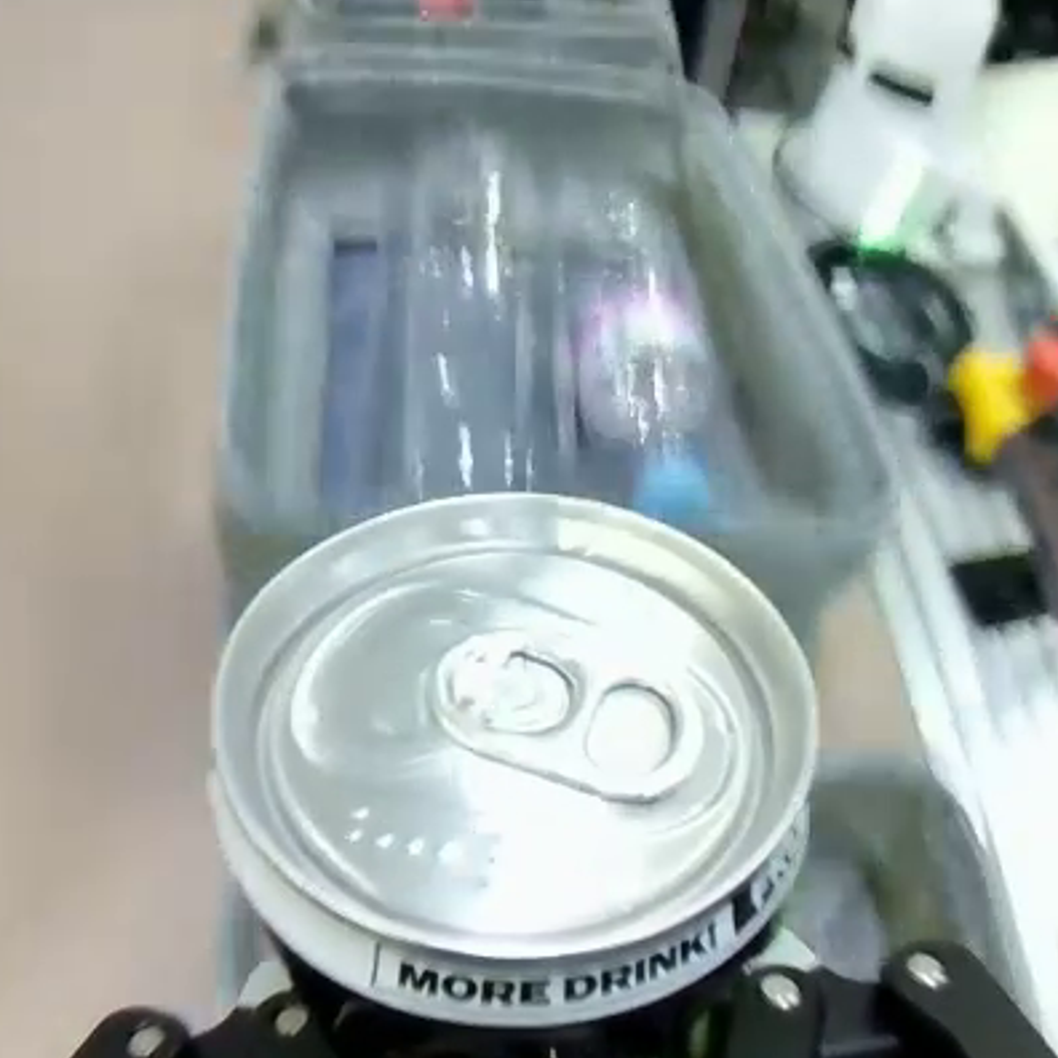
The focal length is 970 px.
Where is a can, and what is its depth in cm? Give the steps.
Position in the image: (516, 720)
Edges: (215, 762), (813, 762)
Apparent size = 813 - 215 = 598 px
Physical size: about 6.3 cm
Distance from the camera = focal length * physical size / apparent size = 970 * 6.3 / 598 = 10.2 cm
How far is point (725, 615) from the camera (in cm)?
10.8
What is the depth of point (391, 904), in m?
0.089
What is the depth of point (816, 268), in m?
0.691
